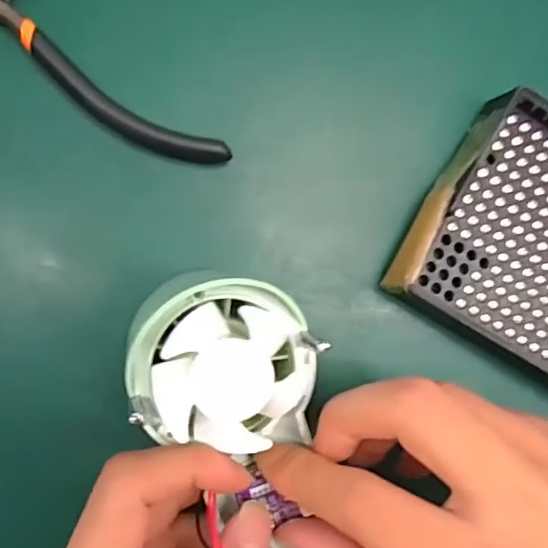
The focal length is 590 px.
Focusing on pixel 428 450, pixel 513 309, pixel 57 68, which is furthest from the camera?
pixel 513 309

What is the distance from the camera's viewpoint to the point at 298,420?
0.206 m

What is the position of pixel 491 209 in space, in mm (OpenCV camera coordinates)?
(85, -25, 238)

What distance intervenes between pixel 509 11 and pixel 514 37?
11 millimetres

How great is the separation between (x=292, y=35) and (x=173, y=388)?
17.5cm

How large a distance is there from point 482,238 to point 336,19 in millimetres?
120

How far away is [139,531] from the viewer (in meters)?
0.165

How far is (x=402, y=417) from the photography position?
17.0cm

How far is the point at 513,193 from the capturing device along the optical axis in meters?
0.240

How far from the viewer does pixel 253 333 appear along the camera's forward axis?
18.4cm

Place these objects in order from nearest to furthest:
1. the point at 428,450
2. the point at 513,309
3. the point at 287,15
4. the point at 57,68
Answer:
the point at 428,450, the point at 57,68, the point at 513,309, the point at 287,15

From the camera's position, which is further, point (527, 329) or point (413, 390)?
point (527, 329)

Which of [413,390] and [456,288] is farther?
[456,288]

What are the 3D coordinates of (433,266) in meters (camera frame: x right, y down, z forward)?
(0.062, -0.002, 0.233)

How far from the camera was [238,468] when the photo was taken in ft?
0.622

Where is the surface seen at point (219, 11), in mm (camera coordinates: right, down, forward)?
(-24, -113, 262)

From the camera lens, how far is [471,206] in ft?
0.779

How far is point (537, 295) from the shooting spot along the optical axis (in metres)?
0.241

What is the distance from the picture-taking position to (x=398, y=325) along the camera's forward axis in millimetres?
247

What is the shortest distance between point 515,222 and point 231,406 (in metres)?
0.138

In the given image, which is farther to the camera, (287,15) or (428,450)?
(287,15)

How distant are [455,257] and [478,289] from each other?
0.64 inches

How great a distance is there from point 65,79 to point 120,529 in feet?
0.516
